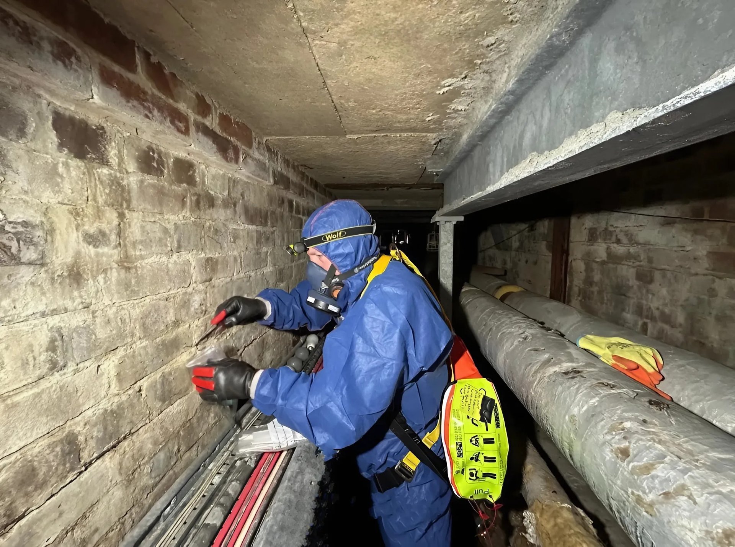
- If you measured the yellow rubber glove at [628, 359] with a tape, what would you get along its longest side (m)?
- 0.250 m
- At what distance from the camera does the yellow rubber glove at [628, 359] appear (m)?
- 0.907 m
